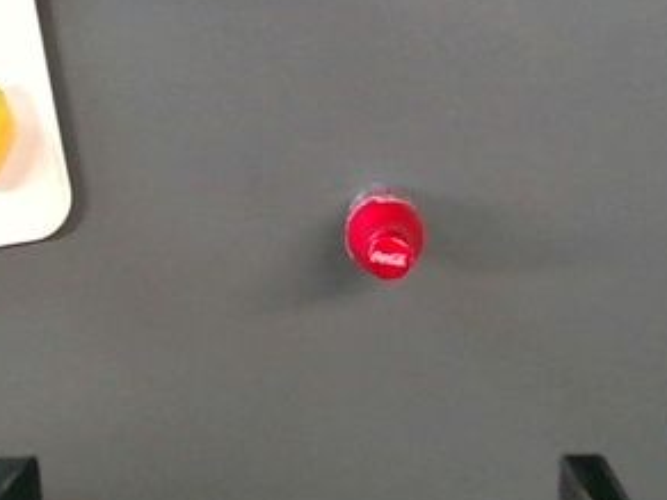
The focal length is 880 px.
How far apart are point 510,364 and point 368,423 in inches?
4.82

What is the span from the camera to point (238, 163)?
68.7cm

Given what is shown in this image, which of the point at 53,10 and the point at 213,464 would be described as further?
the point at 213,464

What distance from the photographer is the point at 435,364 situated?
0.71 metres

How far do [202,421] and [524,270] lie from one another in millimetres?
283

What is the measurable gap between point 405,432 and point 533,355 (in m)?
0.12

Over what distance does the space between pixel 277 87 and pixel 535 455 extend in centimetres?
35.9

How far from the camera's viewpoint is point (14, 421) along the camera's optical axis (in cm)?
72.2

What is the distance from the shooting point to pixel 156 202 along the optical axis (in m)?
0.69

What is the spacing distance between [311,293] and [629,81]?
0.981 feet

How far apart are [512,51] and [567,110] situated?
0.06 metres

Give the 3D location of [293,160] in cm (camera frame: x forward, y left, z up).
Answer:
(68.6, 3.1, 7.0)

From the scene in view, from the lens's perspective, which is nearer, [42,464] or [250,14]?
[250,14]

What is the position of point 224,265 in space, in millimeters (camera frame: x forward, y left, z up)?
(700, 85, -12)

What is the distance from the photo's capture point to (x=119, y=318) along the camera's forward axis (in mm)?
708

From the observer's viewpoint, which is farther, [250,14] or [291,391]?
[291,391]

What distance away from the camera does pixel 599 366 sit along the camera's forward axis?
2.326 feet

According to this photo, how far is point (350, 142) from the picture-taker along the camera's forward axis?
68.3 cm

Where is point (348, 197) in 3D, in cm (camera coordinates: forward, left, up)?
(69.0, -1.2, 4.2)

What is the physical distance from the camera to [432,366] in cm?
71.0

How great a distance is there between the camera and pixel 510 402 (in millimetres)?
714
